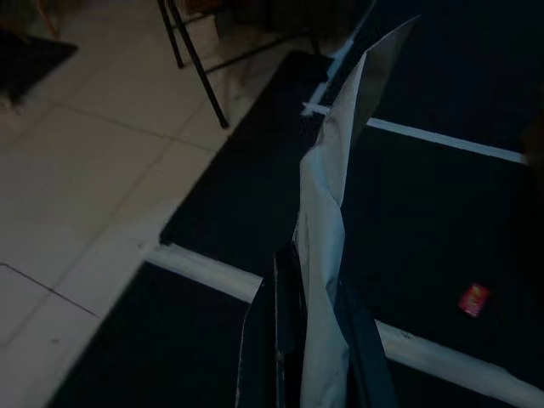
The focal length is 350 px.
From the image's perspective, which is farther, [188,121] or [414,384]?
[188,121]

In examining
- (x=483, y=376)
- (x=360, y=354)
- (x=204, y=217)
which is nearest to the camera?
(x=360, y=354)

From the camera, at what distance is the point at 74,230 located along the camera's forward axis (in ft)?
3.309

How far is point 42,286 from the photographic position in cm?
94.2

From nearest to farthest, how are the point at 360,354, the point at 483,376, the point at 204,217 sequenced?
the point at 360,354 → the point at 483,376 → the point at 204,217

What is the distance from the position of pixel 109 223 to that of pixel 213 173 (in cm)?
33.6

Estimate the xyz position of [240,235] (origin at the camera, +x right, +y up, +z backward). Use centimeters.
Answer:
(-8.6, -9.6, -92.8)

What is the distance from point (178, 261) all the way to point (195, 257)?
44 mm

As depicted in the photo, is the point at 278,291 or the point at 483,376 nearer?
the point at 278,291

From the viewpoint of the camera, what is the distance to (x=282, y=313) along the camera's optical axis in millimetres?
75

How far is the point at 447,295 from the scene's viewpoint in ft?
2.584

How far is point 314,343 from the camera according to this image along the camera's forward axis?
68 mm

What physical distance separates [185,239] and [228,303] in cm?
21.6

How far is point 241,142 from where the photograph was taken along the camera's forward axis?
1.117m

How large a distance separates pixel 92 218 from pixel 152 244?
0.230 metres

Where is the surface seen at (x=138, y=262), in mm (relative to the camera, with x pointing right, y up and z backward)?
(-361, -170, -927)

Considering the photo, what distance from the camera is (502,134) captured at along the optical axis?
103.4 cm

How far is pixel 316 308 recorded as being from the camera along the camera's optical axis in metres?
0.071

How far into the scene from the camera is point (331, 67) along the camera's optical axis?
4.248 feet

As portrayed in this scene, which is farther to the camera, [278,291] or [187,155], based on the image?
[187,155]

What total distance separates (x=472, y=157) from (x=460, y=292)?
420 mm

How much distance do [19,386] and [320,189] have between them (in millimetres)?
1053

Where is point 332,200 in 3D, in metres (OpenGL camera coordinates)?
(0.014, 0.000, -0.080)
